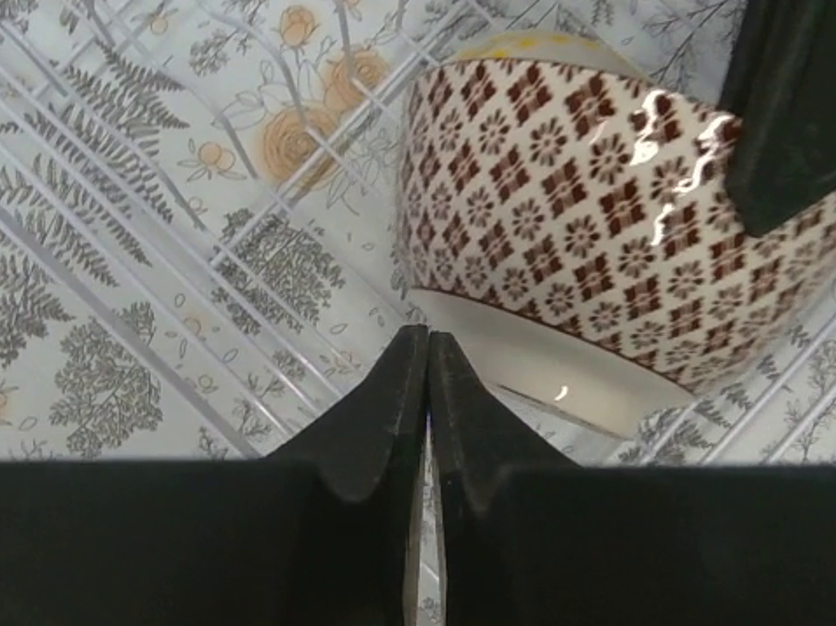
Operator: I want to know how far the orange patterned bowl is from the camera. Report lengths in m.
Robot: Maybe 0.131 meters.
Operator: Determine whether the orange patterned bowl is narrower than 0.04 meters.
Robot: no
